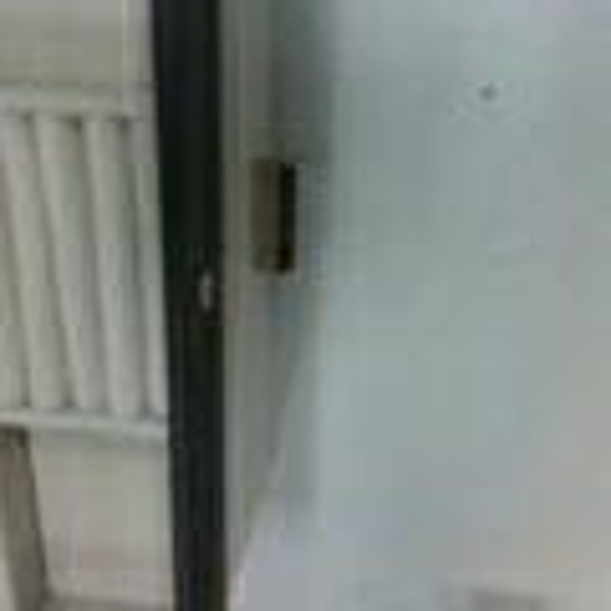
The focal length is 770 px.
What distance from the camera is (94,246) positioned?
0.187 meters

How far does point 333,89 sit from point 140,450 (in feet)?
0.441

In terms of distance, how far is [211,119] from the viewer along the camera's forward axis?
16.7 centimetres

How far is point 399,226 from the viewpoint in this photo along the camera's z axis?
27.7 cm

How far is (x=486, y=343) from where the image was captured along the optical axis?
291mm

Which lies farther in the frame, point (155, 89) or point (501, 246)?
point (501, 246)

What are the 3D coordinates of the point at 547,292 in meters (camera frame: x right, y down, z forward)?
(0.079, -0.013, 0.281)

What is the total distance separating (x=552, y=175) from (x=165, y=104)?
5.83 inches

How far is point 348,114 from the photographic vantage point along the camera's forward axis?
0.866ft

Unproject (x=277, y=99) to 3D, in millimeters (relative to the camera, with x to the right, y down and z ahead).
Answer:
(-18, -79, 265)

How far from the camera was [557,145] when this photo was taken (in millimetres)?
260

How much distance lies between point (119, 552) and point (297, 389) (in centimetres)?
9.7

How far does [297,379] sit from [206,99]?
0.157m

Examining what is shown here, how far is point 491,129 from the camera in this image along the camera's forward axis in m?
0.260

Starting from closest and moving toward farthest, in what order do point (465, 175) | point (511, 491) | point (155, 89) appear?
1. point (155, 89)
2. point (465, 175)
3. point (511, 491)

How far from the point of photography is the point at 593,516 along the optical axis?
1.037ft

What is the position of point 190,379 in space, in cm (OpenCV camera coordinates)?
(-3.4, 1.2, 18.7)

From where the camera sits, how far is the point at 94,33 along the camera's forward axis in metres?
0.180

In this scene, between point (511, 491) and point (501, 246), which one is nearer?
point (501, 246)

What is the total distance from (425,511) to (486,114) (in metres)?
0.163

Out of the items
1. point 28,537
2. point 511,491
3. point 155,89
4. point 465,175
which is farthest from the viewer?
point 511,491

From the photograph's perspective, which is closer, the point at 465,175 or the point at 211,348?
the point at 211,348

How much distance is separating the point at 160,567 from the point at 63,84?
0.142m
